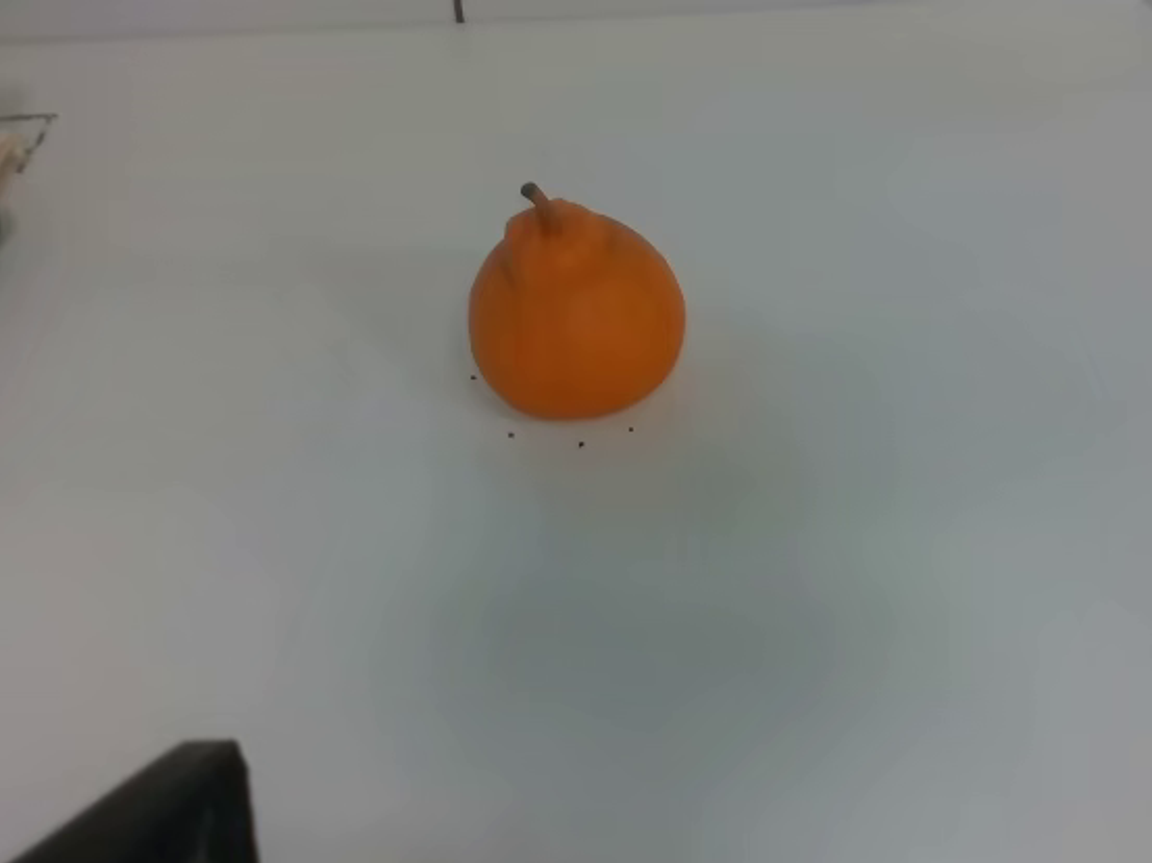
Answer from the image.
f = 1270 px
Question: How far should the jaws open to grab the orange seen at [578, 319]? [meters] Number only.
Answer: 0.083

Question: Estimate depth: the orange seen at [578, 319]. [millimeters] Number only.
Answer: 464

